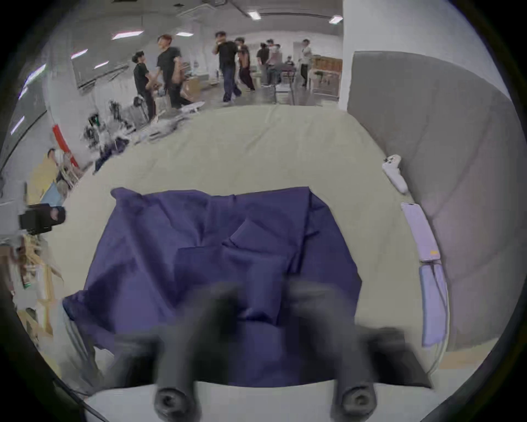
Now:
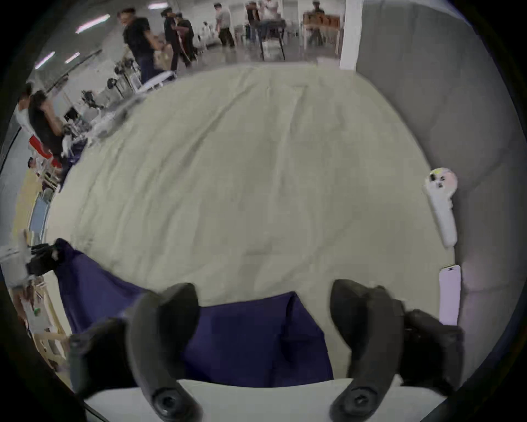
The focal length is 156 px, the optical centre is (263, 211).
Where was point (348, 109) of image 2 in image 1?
[335, 135]
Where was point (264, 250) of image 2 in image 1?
[295, 180]
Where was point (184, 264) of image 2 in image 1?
[252, 186]
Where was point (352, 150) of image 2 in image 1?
[335, 151]
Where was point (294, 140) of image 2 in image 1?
[305, 147]
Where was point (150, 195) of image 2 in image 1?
[226, 163]
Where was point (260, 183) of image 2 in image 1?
[290, 160]
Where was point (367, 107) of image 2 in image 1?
[348, 133]
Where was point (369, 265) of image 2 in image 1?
[347, 189]
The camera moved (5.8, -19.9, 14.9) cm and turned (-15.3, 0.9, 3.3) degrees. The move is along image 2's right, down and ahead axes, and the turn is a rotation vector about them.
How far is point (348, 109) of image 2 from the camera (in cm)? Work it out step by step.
Same point in image 1: (335, 135)
Lens distortion: too large to triangulate
Depth ≈ 25.1 cm
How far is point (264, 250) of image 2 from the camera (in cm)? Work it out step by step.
Same point in image 1: (295, 180)
Lens distortion: small
With the camera's turn undone = (295, 180) rotated by (15.3, -0.9, -3.3) degrees = (292, 131)
Shift in y = 131 - 250 = -119 px
Pixels from centre = 131 - 211 = -80 px
Depth = (focal length · move down - pixels from centre · move ahead) / shift = (156 · (-19.9) - (-80) · 14.9) / (-119) = (-3104.4 - (-1192)) / (-119) = -1912.4 / (-119) = 16.1 cm
